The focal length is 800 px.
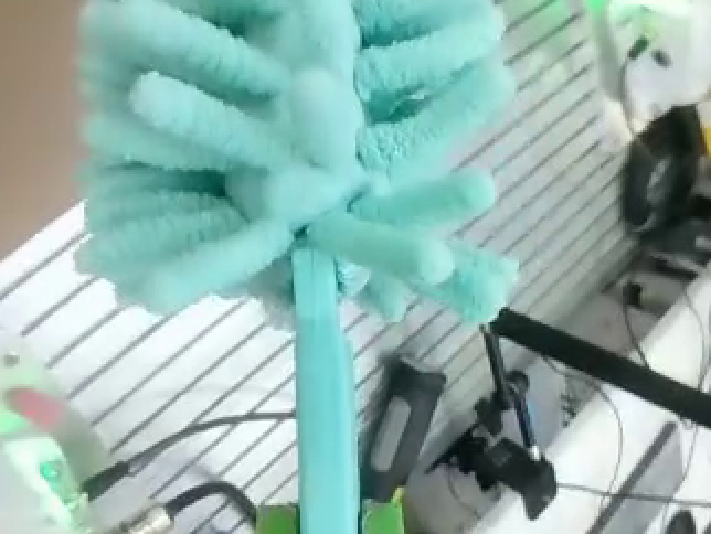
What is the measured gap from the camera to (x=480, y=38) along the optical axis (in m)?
0.14

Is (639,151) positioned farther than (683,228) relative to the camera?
No

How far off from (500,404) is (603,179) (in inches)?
12.26

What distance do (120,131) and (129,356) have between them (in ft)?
1.44

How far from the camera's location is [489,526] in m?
0.74

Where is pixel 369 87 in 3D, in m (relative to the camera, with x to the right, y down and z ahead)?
(0.002, -0.029, 0.128)

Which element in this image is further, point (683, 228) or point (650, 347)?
point (683, 228)

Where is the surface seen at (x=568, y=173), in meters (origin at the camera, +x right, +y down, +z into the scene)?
(0.221, -0.100, 0.810)

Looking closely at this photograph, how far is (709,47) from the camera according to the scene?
0.73 meters

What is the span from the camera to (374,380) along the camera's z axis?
70.7cm

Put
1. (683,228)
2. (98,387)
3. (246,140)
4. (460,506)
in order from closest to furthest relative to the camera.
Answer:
(246,140) → (98,387) → (460,506) → (683,228)

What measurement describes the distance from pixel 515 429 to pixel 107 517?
407 mm

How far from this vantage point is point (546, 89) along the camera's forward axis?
74.6 centimetres

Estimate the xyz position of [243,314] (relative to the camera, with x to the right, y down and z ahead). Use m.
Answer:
(-0.083, 0.035, 0.593)

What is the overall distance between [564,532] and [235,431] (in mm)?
438

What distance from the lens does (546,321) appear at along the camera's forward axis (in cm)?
86.6

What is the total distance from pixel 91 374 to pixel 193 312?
8.6 centimetres

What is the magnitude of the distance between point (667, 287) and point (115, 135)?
896 millimetres

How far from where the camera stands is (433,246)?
0.415 feet

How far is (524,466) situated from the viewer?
29.98 inches

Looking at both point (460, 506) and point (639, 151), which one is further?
point (639, 151)

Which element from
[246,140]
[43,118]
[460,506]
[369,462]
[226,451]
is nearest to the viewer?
[246,140]

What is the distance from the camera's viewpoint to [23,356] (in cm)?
47.5
